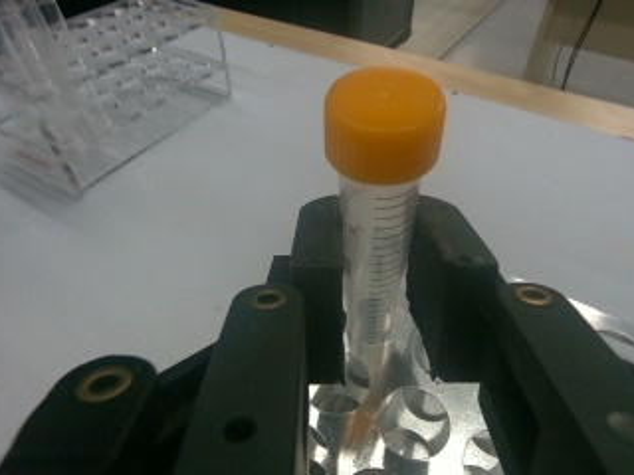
Q: From where this photo was taken, how far away is the metal rack @ column 421, row 416 in mm? Roughly is fine. Digits only.
A: 110
Q: Can you tell how far the orange cap @ column 383, row 123 is from the camera in mm? Roughly is fine. Digits only.
A: 62
Q: depth of the point at column 357, row 66
(in mm) Roughly is fine. Digits only.
A: 457
Q: Give me the range from the camera to the point at column 409, row 44. (in mm) Roughly is fine. Digits only.
A: 2084
